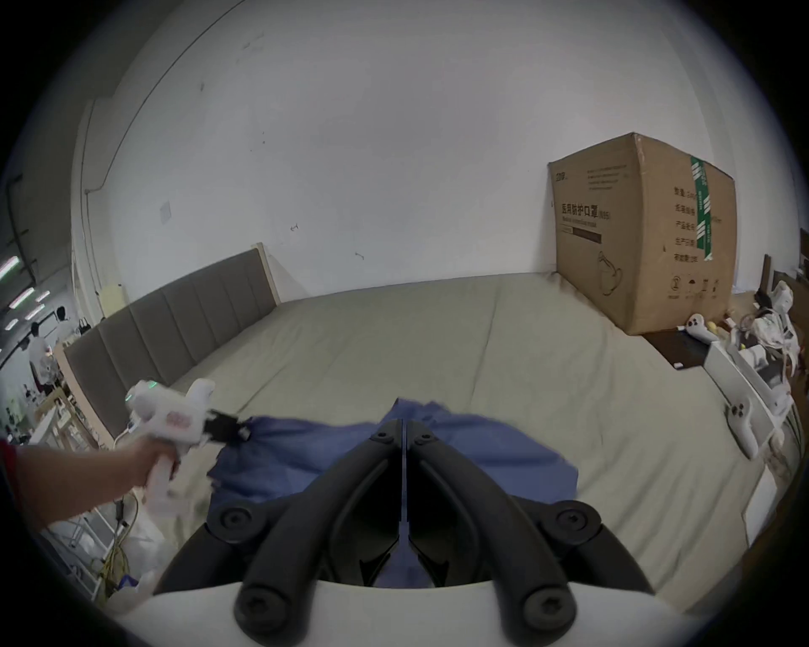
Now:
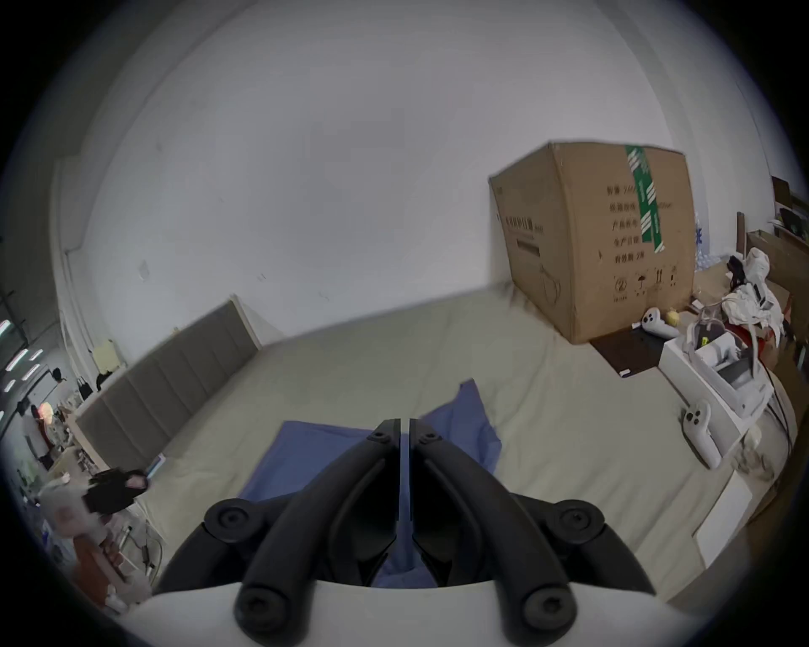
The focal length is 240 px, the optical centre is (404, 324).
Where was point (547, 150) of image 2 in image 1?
[628, 139]
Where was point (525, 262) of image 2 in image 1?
[579, 251]
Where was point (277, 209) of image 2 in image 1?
[323, 159]
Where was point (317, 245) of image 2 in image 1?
[361, 201]
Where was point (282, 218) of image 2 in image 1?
[327, 169]
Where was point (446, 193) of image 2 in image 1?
[505, 170]
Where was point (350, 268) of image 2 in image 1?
[393, 230]
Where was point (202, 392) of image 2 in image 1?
[209, 341]
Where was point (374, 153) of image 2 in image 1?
[436, 118]
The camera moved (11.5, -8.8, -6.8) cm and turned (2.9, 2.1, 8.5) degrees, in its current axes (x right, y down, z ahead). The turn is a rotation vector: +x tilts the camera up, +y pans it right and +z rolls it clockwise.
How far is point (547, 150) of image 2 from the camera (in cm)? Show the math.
Match in image 1: (628, 139)
Lens distortion: too large to triangulate
Depth ≈ 36.1 cm
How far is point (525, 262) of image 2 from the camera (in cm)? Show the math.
Match in image 1: (579, 251)
Lens distortion: too large to triangulate
Depth ≈ 79.2 cm
